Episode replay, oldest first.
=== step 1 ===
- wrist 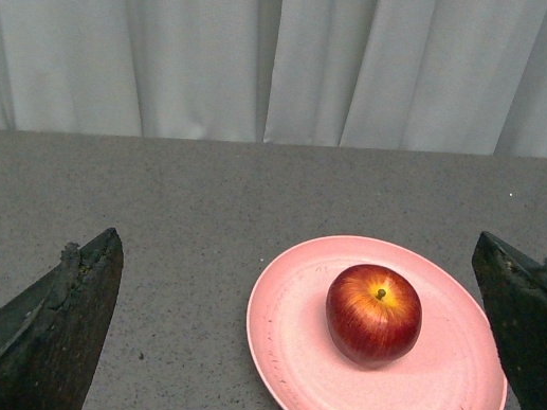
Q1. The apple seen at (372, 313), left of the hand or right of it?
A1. Right.

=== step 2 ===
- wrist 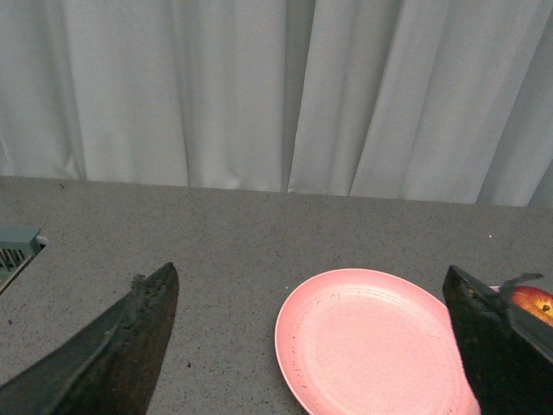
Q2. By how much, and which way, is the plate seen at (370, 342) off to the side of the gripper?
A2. Right by 10.3 centimeters.

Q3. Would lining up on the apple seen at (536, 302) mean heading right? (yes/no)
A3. Yes.

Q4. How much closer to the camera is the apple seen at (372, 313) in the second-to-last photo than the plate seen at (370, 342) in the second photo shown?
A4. 6.9 centimeters.

